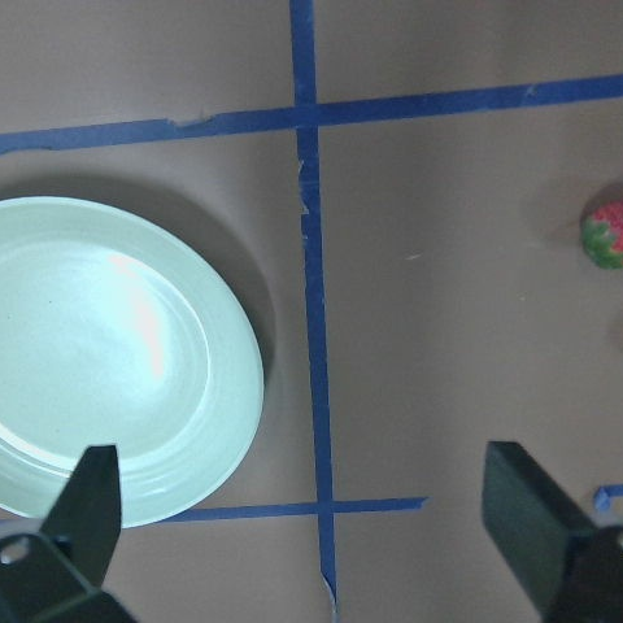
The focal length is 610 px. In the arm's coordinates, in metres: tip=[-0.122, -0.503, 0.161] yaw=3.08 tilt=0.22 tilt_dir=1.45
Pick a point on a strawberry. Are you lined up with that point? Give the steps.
Strawberry: at (619, 234)
Where the gripper would land: (289, 254)
Gap right in the image ≈ 0.148 m
Gap up in the image ≈ 0.016 m
Image right, in the arm's axes = (cos(yaw), sin(yaw)) = (cos(3.08), sin(3.08)) = (-0.998, 0.062)
Image up, in the arm's axes = (-sin(yaw), cos(yaw)) = (-0.062, -0.998)
Move = gap right × image right + gap up × image up = 0.148 × (-0.998, 0.062) + 0.016 × (-0.062, -0.998) = (-0.149, -0.007) m
New position = tip + move = (-0.122, -0.503) + (-0.149, -0.007) = (-0.271, -0.510) m
Distance to move = √((-0.149)² + (-0.007)²) = 0.149 m
Lined up (within 0.02 m)? 0.149 ≥ 0.02, so no
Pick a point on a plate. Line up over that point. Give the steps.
Plate: at (52, 325)
Where the gripper would land: (289, 254)
Gap right in the image ≈ -0.124 m
Gap up in the image ≈ -0.037 m
Image right, in the arm's axes = (cos(yaw), sin(yaw)) = (cos(3.08), sin(3.08)) = (-0.998, 0.062)
Image up, in the arm's axes = (-sin(yaw), cos(yaw)) = (-0.062, -0.998)
Move = gap right × image right + gap up × image up = -0.124 × (-0.998, 0.062) + (-0.037) × (-0.062, -0.998) = (0.126, 0.029) m
New position = tip + move = (-0.122, -0.503) + (0.126, 0.029) = (0.004, -0.474) m
Distance to move = √(0.126² + 0.029²) = 0.129 m
Lined up to begin with (within 0.02 m)? 0.129 ≥ 0.02, so no
